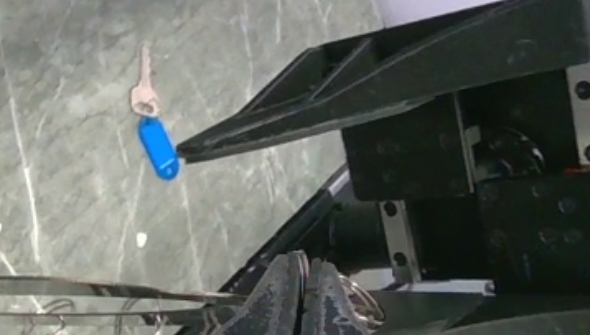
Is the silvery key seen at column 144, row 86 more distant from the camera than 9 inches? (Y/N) Y
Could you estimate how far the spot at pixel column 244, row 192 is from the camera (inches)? approximately 23.4 inches
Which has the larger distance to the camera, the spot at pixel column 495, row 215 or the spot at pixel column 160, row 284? the spot at pixel column 160, row 284
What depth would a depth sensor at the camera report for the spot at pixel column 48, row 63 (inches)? approximately 18.4 inches
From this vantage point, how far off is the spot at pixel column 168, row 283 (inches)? approximately 20.5 inches
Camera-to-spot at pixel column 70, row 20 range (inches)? approximately 19.0 inches
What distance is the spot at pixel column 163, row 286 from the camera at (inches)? approximately 20.3 inches
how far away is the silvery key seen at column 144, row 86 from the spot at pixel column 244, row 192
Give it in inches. approximately 4.9 inches
